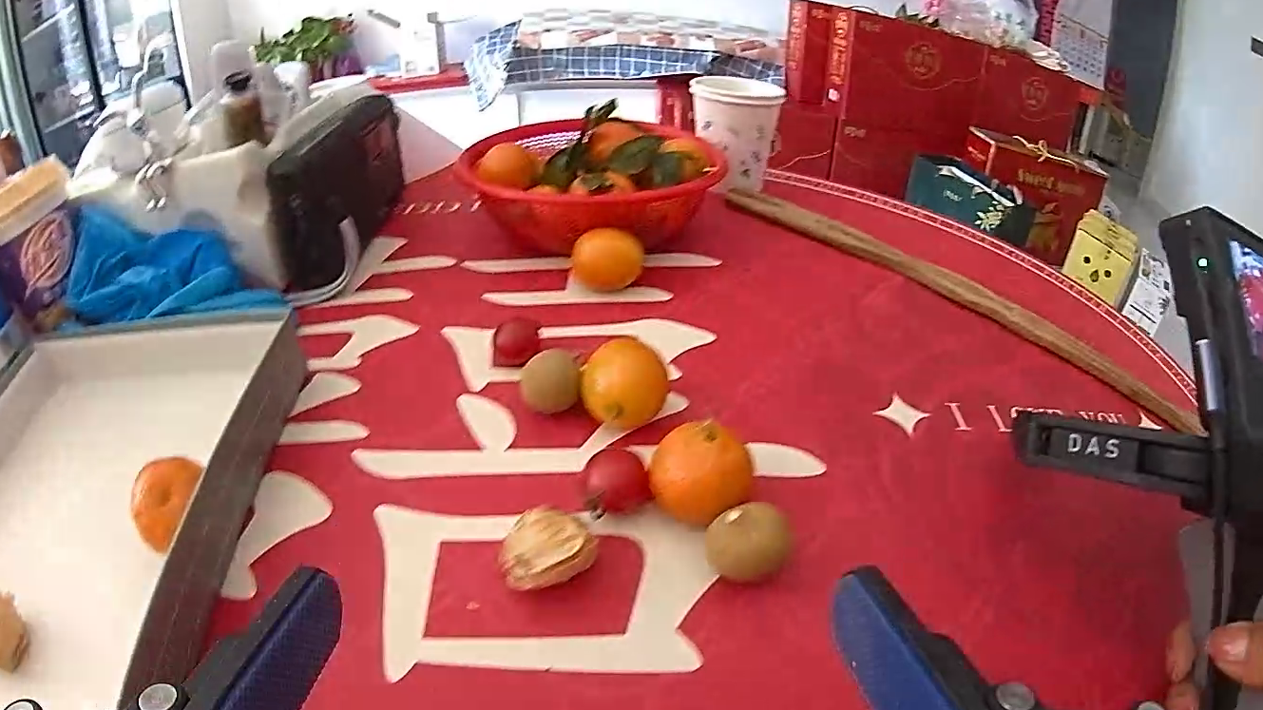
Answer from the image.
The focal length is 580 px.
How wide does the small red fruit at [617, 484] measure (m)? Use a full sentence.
The physical width of the small red fruit at [617, 484] comes out to 0.021 m.
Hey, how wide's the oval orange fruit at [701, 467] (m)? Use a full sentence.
A gripper closing on the oval orange fruit at [701, 467] needs an opening of about 0.034 m.
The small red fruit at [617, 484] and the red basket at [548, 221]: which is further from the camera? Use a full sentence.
Comparing the small red fruit at [617, 484] with the red basket at [548, 221], the object at greater depth is the red basket.
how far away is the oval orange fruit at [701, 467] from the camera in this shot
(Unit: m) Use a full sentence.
The oval orange fruit at [701, 467] sits 0.180 m from the camera.
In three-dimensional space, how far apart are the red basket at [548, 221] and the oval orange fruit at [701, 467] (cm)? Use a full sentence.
Between the red basket at [548, 221] and the oval orange fruit at [701, 467], the distance is 18.2 cm.
